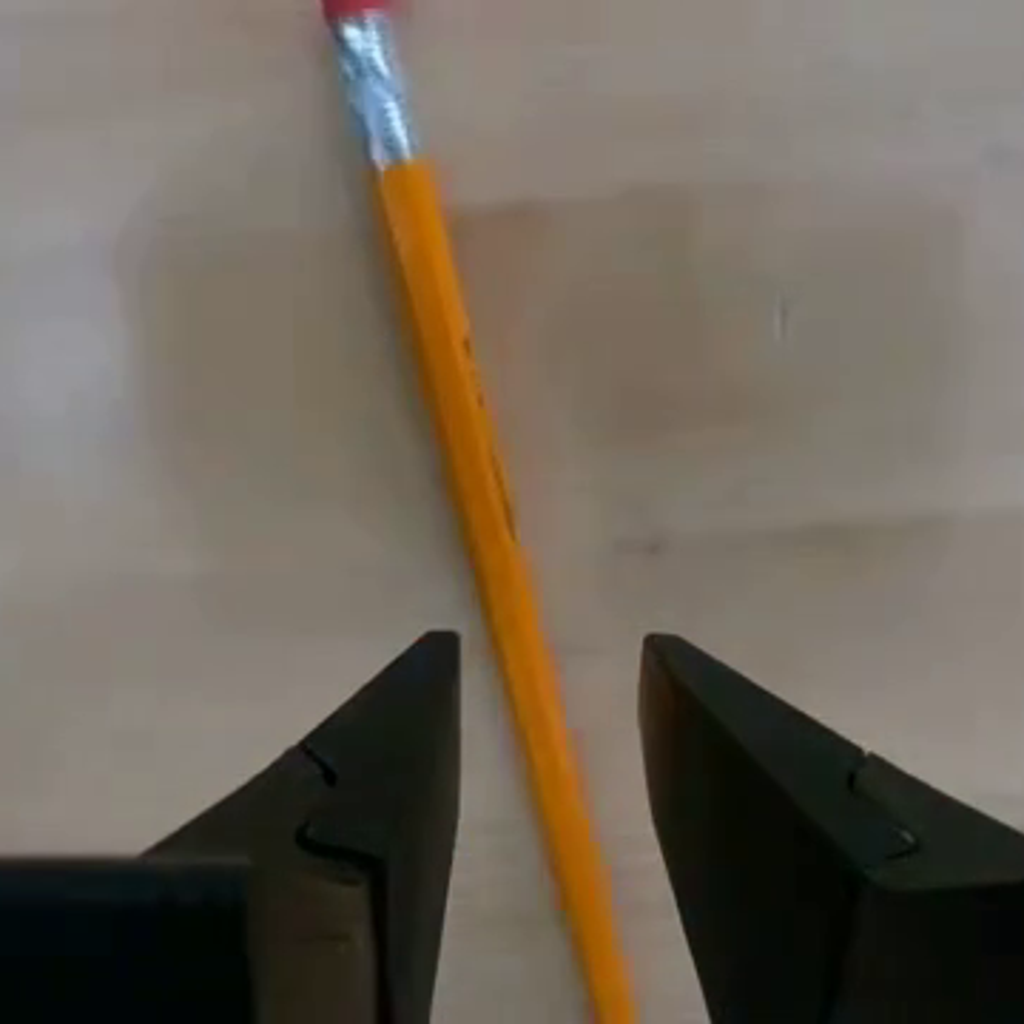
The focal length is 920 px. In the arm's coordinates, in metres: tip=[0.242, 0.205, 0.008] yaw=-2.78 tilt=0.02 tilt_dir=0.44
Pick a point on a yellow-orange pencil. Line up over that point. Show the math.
Yellow-orange pencil: at (553, 780)
Spot straight below the gripper: (557, 602)
Error right in the picture ≈ -0.001 m
Error up in the picture ≈ -0.030 m
Picture right, in the arm's axes = (cos(yaw), sin(yaw)) = (cos(-2.78), sin(-2.78)) = (-0.935, -0.354)
Picture up, in the arm's axes = (-sin(yaw), cos(yaw)) = (0.354, -0.935)
Move = error right × picture right + error up × picture up = -0.001 × (-0.935, -0.354) + (-0.030) × (0.354, -0.935) = (-0.010, 0.028) m
Target = tip + move = (0.242, 0.205) + (-0.010, 0.028) = (0.232, 0.233) m
Length of the move = √((-0.010)² + 0.028²) = 0.030 m
Already lined up (within 0.02 m)? 0.030 ≥ 0.02, so no
